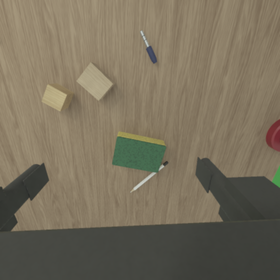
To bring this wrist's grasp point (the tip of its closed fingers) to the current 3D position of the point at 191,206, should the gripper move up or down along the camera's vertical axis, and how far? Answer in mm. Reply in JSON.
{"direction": "down", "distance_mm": 187}

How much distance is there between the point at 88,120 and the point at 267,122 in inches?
16.88

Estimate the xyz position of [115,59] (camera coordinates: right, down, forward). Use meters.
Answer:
(-0.050, -0.161, 0.298)

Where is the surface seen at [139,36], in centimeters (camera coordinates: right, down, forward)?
(0.0, -19.8, 28.3)

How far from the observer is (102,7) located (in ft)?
0.869

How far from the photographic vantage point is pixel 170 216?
0.476m

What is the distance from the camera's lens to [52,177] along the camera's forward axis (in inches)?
15.97

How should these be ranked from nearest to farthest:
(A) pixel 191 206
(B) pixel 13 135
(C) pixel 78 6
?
(C) pixel 78 6 < (B) pixel 13 135 < (A) pixel 191 206

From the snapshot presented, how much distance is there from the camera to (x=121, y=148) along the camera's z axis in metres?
0.335

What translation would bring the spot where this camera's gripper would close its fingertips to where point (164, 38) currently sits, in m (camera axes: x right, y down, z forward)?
(0.058, -0.215, 0.190)

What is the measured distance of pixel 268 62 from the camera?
0.306 metres

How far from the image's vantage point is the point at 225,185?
0.068m

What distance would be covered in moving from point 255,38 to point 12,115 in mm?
538

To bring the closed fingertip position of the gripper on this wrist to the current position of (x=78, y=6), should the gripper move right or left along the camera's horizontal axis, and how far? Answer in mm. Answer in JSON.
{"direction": "left", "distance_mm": 98}

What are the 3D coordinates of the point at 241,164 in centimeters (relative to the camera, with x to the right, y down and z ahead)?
(27.6, 6.6, 40.3)

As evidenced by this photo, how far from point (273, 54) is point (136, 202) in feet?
1.582

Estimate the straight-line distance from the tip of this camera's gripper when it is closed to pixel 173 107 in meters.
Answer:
0.274

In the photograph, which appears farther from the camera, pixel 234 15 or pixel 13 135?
pixel 13 135

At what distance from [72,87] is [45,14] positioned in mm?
126

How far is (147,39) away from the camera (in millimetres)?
286

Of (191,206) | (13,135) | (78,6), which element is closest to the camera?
(78,6)

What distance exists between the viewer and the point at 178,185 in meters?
0.427

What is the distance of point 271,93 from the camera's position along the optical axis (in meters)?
0.331

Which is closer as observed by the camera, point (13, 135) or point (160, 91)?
point (160, 91)

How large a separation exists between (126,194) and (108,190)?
0.180ft

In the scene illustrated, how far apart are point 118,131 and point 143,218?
30.3 centimetres

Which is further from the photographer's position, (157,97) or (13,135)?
(13,135)
